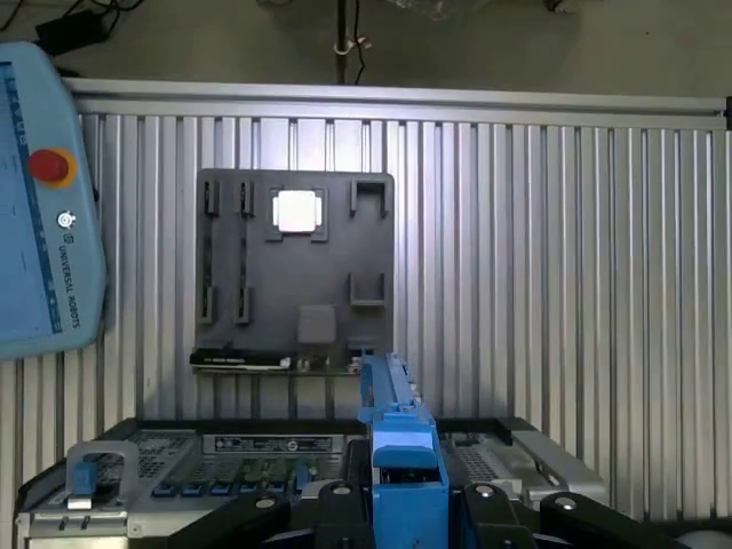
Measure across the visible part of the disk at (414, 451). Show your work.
Actual size ≈ 2.0 cm
Edge pixels: (371, 456), (440, 448)
Size in the image = √((440 − 371)² + (456 − 448)²) = 69 px
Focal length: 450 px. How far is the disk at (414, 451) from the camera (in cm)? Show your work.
Distance from the camera = focal length × actual size / size in the image = 450 × 2.0 / 69 = 13.0 cm
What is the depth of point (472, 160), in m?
0.501
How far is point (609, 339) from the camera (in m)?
0.505
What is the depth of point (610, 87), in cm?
141.9
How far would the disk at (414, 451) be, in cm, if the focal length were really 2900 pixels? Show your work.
Distance from the camera = focal length × actual size / size in the image = 2900 × 2.0 / 69 = 84.1 cm
